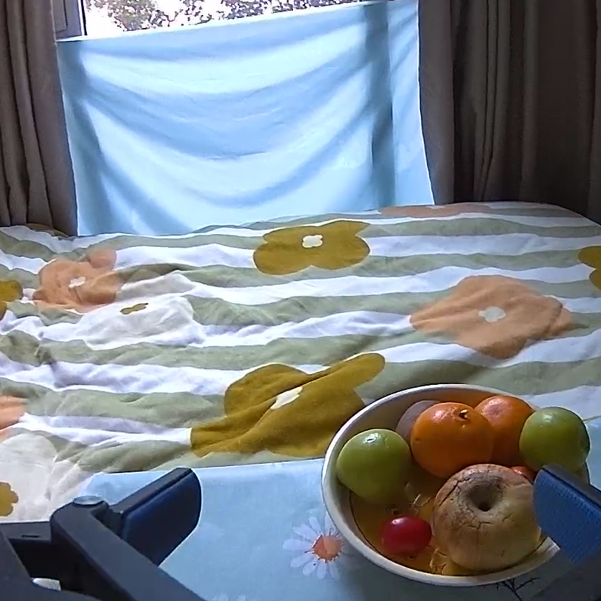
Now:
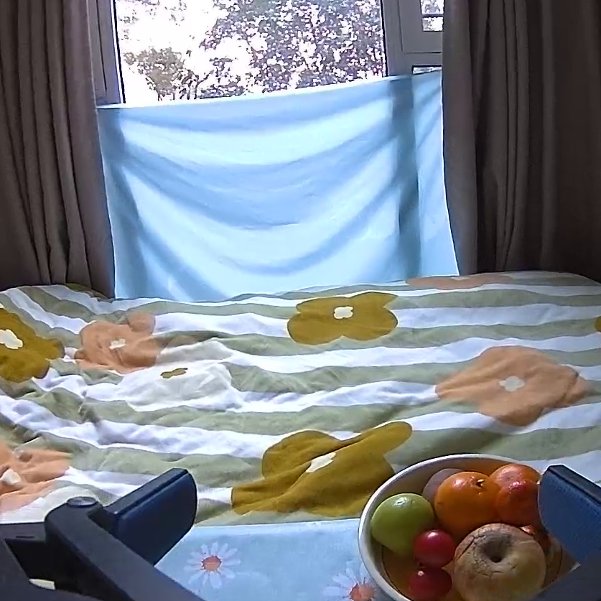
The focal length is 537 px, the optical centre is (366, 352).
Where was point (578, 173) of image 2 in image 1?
[560, 103]
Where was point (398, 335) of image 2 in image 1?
[371, 264]
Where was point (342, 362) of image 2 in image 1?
[310, 292]
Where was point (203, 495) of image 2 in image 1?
[162, 436]
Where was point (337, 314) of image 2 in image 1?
[306, 243]
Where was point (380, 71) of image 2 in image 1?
[354, 1]
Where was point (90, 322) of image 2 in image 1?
[49, 261]
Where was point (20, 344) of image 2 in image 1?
out of view
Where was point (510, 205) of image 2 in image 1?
[488, 134]
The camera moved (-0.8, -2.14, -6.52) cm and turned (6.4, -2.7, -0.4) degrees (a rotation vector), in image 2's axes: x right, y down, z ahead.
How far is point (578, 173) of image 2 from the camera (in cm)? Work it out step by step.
Same point in image 1: (560, 103)
Lens distortion: too large to triangulate
Depth by eye ≈ 146.2 cm
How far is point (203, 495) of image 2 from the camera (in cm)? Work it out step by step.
Same point in image 1: (162, 436)
Lens distortion: too large to triangulate
Depth by eye ≈ 78.9 cm
